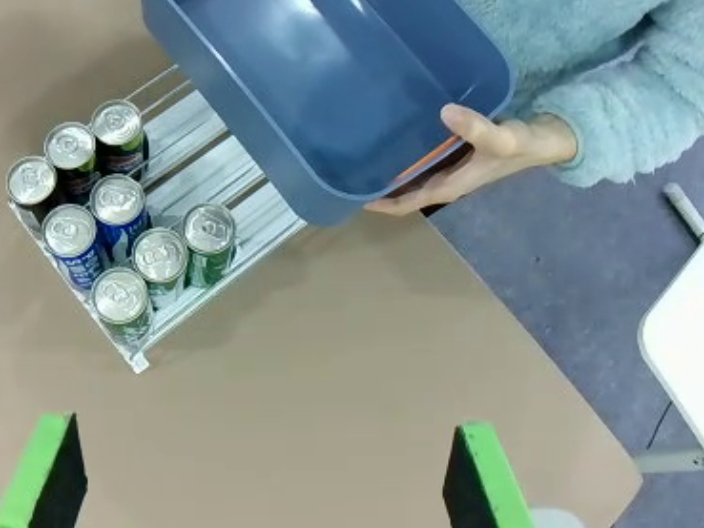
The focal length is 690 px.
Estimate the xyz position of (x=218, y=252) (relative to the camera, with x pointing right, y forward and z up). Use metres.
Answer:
(-0.122, 0.622, 0.010)

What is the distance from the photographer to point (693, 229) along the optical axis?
2013 millimetres

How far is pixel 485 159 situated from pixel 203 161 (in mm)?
371

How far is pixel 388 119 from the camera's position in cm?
57.8

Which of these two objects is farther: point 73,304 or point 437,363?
point 437,363

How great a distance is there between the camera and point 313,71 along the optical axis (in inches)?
22.70

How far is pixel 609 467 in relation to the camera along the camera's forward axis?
79.5 centimetres

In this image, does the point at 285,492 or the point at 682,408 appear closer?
the point at 285,492

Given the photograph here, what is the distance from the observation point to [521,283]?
186.1cm

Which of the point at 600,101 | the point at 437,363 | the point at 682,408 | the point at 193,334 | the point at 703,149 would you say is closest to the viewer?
the point at 600,101

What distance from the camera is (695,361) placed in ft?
2.835

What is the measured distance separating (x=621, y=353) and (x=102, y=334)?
1576 mm

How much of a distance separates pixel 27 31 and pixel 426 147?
0.562 metres

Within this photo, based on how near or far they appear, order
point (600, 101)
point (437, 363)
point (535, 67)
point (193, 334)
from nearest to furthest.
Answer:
1. point (600, 101)
2. point (535, 67)
3. point (193, 334)
4. point (437, 363)

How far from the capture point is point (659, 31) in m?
0.603

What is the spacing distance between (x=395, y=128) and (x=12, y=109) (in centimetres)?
48.8

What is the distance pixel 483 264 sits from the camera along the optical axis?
1.847 meters

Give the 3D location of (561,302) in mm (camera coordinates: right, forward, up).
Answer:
(590, 1872, -107)

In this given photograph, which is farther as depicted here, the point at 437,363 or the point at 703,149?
the point at 703,149

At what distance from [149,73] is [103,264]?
0.917 ft

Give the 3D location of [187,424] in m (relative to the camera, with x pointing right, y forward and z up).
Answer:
(-0.171, 0.702, -0.171)

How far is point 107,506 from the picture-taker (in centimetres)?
65.8

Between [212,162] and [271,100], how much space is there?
24.5 cm
